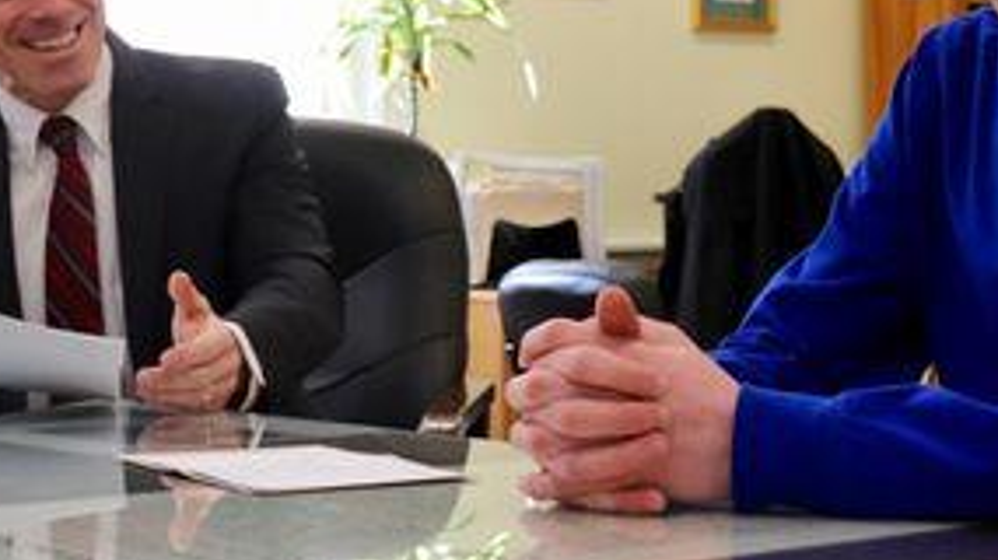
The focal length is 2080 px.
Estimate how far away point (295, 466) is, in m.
1.537
